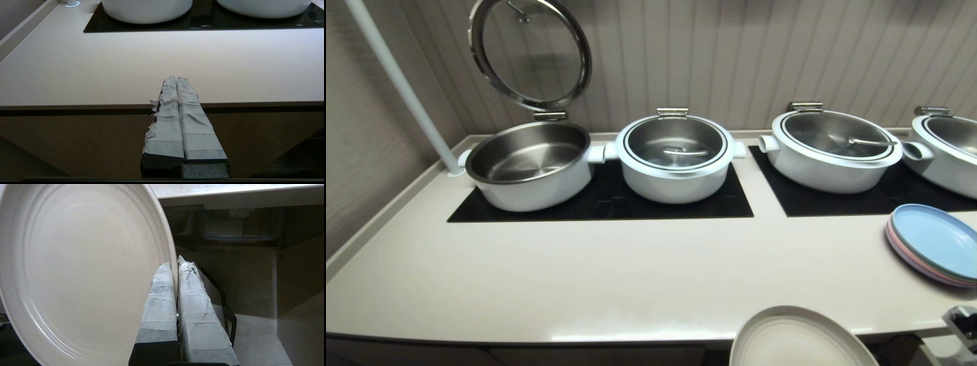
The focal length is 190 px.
Input: Estimate the camera's range to the dish at (82, 268). I need it in centimetres. Return JSON.
Output: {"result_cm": 17.9}
Input: Estimate depth: the point at (57, 292). I need it in centimetres. Return JSON.
Output: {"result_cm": 19.3}
Input: From this vantage point, how far off is the point at (40, 332), in centimetres? Return JSON.
Output: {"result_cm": 19.5}
Input: From this vantage point, how far off is the point at (107, 365), in centimetres? Return JSON.
Output: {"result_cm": 17.7}
Input: Range to the point at (5, 258), in centimetres? Return JSON.
Output: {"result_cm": 18.9}
Input: How far is the dish at (82, 268) away from the point at (40, 332), in centimetres? Return JSON.
Output: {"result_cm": 8.5}
Input: How far off is the point at (74, 248) from whoever took this picture, in centimetres? Return JSON.
Output: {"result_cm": 17.8}
